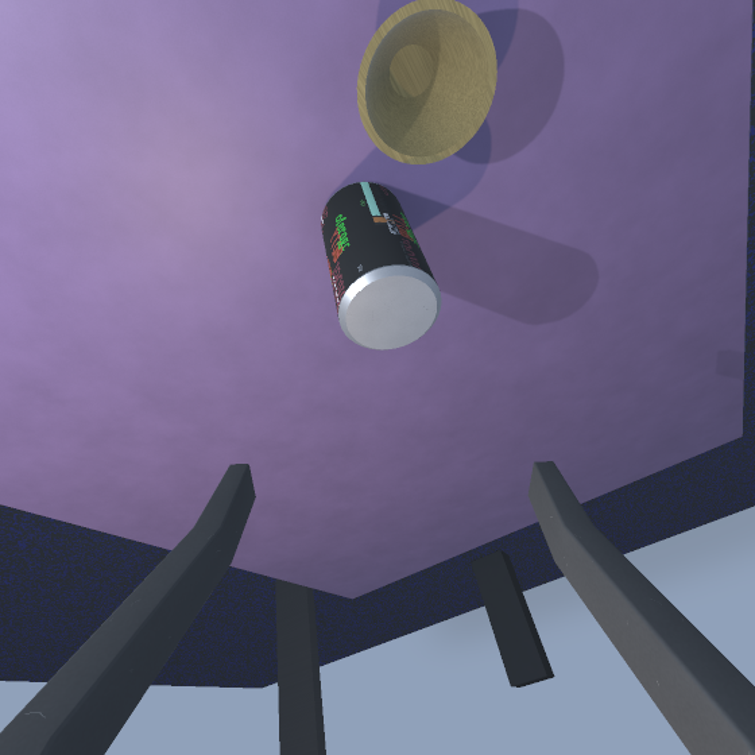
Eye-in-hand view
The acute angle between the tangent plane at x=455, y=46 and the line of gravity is 30 degrees.
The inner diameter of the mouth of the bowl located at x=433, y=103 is 2.9 inches.
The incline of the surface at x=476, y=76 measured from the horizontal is 65 degrees.
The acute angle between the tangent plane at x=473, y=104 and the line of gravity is 23 degrees.
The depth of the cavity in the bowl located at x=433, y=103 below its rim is 1.6 inches.
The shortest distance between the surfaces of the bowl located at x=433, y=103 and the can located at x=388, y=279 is 1.3 inches.
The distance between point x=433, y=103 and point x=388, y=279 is 5.2 inches.
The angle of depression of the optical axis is 42 degrees.
